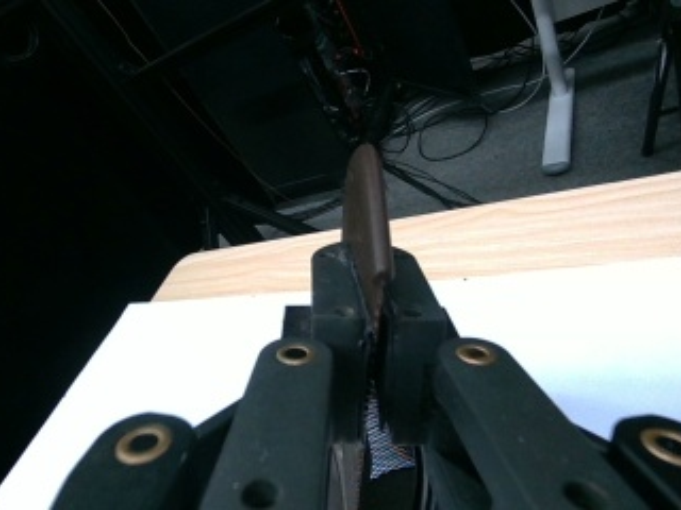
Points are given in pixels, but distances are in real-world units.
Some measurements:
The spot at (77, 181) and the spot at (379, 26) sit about 1.21 m from each other.
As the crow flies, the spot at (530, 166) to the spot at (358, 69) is 0.81 m.
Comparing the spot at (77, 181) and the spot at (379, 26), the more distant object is the spot at (379, 26).
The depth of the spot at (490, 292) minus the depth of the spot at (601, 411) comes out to 0.08 m.
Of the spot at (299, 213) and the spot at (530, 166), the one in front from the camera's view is the spot at (530, 166).
